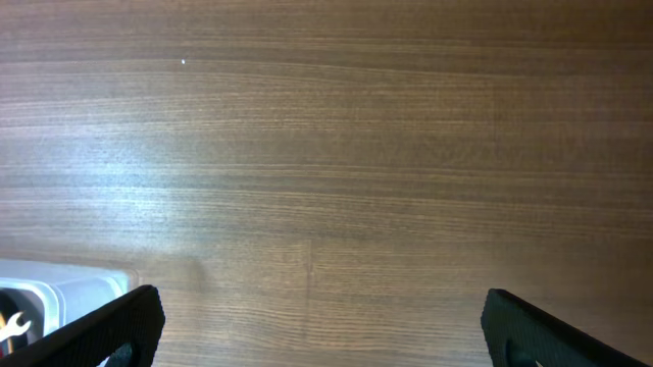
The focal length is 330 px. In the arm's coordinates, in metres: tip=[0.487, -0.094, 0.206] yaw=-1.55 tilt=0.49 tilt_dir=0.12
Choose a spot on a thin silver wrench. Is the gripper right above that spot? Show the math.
Thin silver wrench: pixel (16, 330)
Where the gripper would land: (337, 234)
Gap right in the picture ≈ -0.304 m
Gap up in the picture ≈ -0.093 m
Picture right, in the arm's axes = (cos(yaw), sin(yaw)) = (cos(-1.55), sin(-1.55)) = (0.021, -1.000)
Picture up, in the arm's axes = (-sin(yaw), cos(yaw)) = (1.000, 0.021)
Move = gap right · picture right + gap up · picture up = -0.304 · (0.021, -1.000) + (-0.093) · (1.000, 0.021) = (-0.099, 0.302) m
New position = tip + move = (0.487, -0.094) + (-0.099, 0.302) = (0.388, 0.208) m
Length of the move = √((-0.099)² + 0.302²) = 0.318 m
Lined up (within 0.02 m)? 0.318 ≥ 0.02, so no
